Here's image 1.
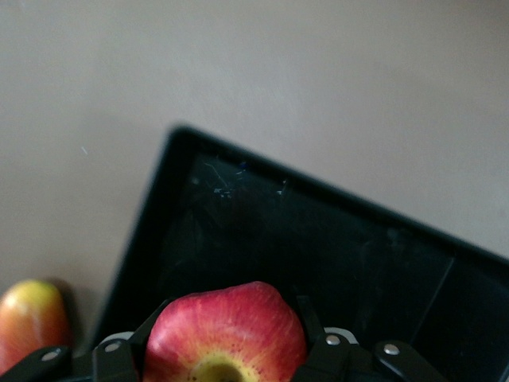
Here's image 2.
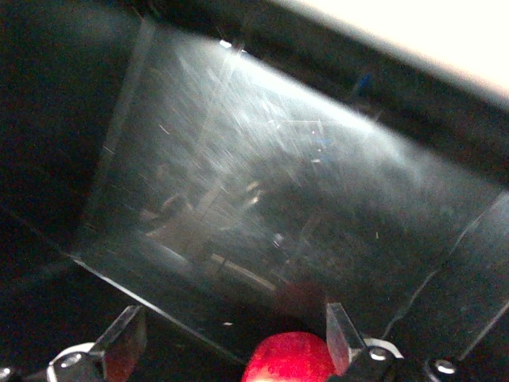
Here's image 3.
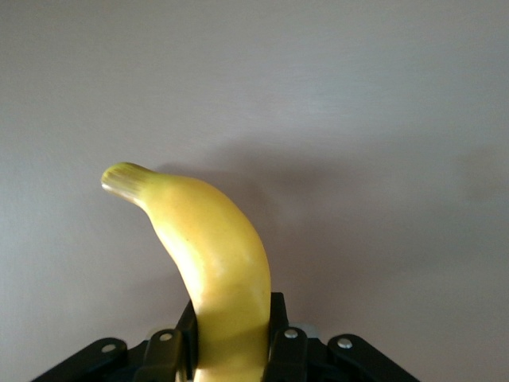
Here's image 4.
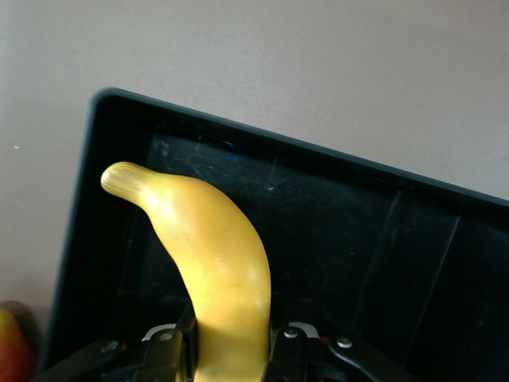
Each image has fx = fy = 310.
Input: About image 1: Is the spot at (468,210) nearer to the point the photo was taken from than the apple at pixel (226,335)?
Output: No.
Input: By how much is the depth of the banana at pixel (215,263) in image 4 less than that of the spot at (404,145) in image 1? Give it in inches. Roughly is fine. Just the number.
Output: 8
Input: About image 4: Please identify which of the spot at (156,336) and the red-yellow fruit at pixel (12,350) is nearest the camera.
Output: spot at (156,336)
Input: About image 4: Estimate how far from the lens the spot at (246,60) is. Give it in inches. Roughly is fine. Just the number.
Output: 10
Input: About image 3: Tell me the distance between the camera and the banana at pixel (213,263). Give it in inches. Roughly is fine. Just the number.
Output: 5
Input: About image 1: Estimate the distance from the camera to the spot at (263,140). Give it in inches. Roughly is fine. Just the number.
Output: 13
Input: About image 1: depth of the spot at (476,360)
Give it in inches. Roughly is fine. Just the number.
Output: 11
